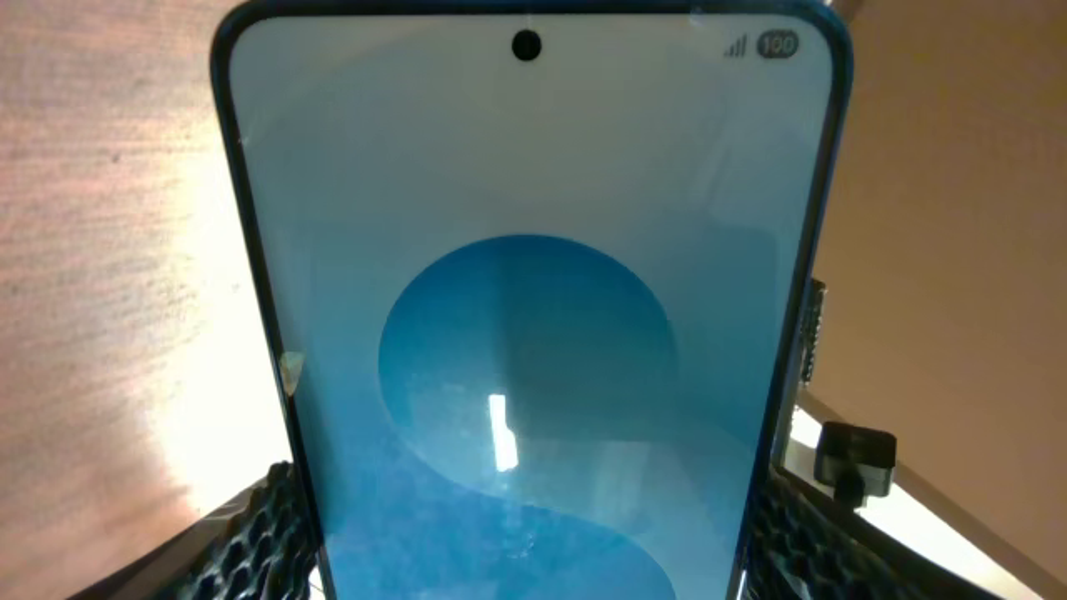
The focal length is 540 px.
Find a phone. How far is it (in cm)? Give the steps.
Position in the image: (530, 172)
Edges: (259, 300), (801, 300)
Span in the image = 801 - 259 = 542 px
Actual span ≈ 7.6 cm
Depth = focal length * actual span / span in the image = 540 * 7.6 / 542 = 7.6 cm
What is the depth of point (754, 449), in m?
0.09
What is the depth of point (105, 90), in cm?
14.3
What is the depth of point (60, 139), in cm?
14.2
